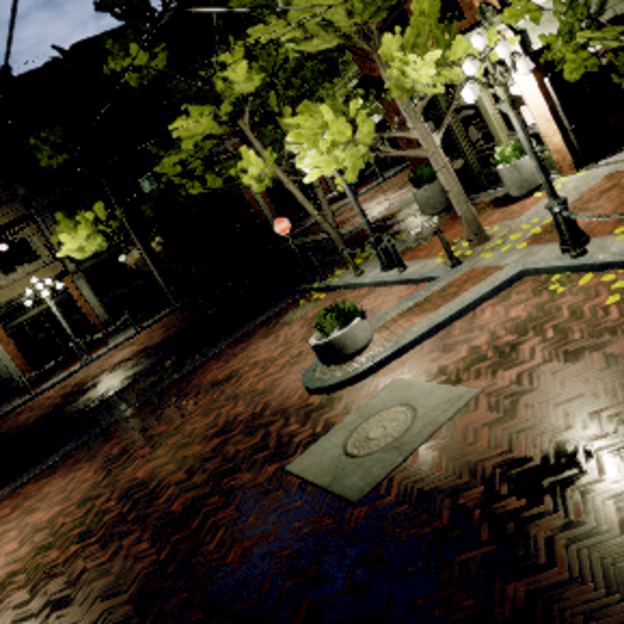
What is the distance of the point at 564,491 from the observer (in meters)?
5.88

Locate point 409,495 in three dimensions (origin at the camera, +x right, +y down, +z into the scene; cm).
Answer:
(104, 188, 725)

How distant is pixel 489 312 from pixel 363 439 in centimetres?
307

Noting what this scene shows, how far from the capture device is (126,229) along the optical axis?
3294 cm

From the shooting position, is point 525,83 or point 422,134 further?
point 525,83

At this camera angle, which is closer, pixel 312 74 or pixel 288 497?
pixel 288 497

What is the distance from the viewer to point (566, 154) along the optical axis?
47.9 feet

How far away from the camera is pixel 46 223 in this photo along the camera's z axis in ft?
105

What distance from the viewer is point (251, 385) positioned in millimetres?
13980

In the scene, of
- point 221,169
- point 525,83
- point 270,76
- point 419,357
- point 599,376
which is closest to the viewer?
point 599,376

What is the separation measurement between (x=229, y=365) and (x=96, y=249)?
14.8 meters

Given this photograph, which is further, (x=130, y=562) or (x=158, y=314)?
(x=158, y=314)

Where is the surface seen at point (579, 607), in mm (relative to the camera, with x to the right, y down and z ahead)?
(1871, 2047, 4738)

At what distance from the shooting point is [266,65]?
17.3 meters

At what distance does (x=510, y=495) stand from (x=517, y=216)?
359 inches

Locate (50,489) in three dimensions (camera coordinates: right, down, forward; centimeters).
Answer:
(-502, 343, 1499)

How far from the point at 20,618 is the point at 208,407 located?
5.01 metres

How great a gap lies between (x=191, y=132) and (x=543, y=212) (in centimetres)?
823

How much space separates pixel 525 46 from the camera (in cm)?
1404

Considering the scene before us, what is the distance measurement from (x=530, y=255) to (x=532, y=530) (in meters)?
6.64

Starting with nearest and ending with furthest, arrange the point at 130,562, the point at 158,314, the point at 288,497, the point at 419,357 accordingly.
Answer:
the point at 288,497
the point at 130,562
the point at 419,357
the point at 158,314

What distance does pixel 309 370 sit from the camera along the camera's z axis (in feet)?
40.4

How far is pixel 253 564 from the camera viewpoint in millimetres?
7830
